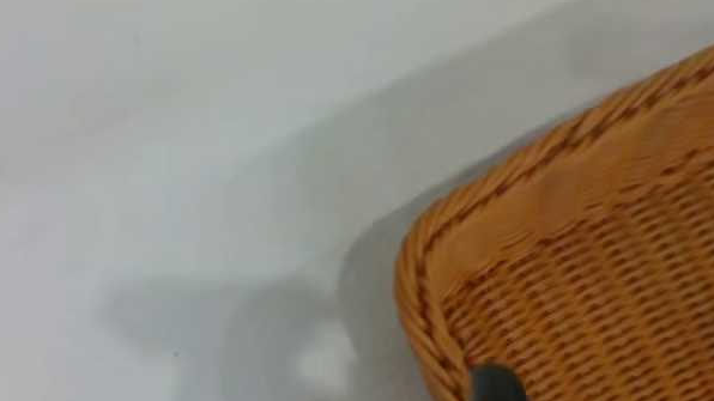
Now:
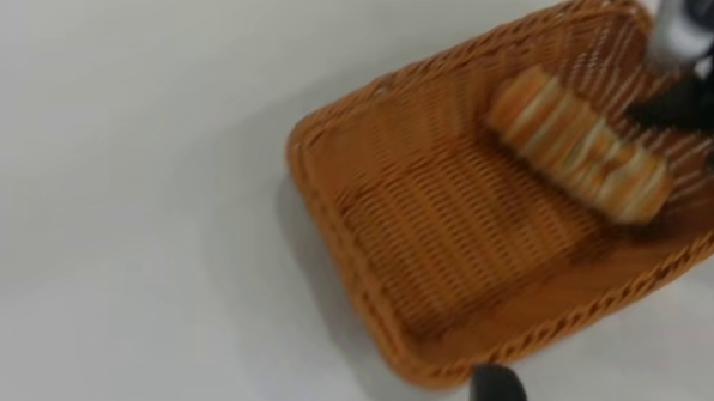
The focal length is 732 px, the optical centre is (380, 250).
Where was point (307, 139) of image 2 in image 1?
[428, 252]
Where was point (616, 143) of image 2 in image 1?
out of view
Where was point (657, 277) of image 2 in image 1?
out of view
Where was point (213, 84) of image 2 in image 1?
[240, 82]
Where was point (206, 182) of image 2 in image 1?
[232, 253]
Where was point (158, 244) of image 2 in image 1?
[158, 361]
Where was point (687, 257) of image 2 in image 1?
out of view
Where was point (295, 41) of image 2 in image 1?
[369, 7]
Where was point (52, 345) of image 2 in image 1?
out of view
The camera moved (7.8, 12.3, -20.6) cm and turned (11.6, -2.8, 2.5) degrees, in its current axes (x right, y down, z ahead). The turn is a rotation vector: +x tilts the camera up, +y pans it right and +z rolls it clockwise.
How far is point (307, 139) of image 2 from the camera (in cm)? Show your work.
Match in image 1: (428, 252)
Lens distortion: small
Corrected for the turn = (428, 252) rotated by (-11.6, 2.8, -2.5) degrees = (469, 400)
Disparity in y = 400 - 139 = 261 px
Pixels from centre = 400 - 250 = 150 px
Depth = (focal length * move down - pixels from centre * move ahead) / disparity = (732 * 12.3 - 150 * (-20.6)) / 261 = (9003.6 - (-3090)) / 261 = 12093.6 / 261 = 46.3 cm
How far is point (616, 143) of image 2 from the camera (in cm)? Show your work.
Match in image 1: out of view, so can't triangulate
Depth by eye ~ 53.0 cm
